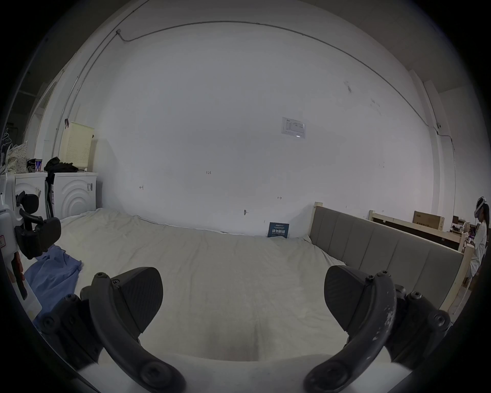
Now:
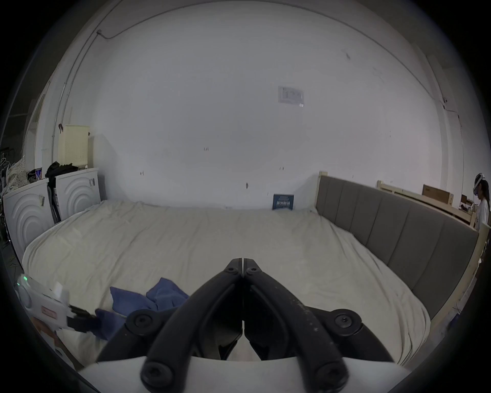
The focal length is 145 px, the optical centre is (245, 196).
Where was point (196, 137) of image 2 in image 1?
[200, 159]
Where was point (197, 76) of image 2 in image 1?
[207, 99]
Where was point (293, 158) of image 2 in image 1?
[291, 188]
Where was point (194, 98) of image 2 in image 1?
[201, 120]
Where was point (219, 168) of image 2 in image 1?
[219, 193]
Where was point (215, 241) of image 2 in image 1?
[215, 265]
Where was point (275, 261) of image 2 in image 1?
[273, 288]
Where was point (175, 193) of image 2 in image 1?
[173, 212]
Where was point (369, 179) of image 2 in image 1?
[361, 209]
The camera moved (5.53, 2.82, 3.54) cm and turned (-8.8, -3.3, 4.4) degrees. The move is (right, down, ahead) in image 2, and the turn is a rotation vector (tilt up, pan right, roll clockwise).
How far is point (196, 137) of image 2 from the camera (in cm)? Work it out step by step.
Same point in image 1: (200, 159)
Lens distortion: too large to triangulate
Depth by eye ~ 106.9 cm
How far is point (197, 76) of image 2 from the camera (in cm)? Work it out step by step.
Same point in image 1: (207, 99)
Lens distortion: too large to triangulate
Depth by eye ~ 93.3 cm
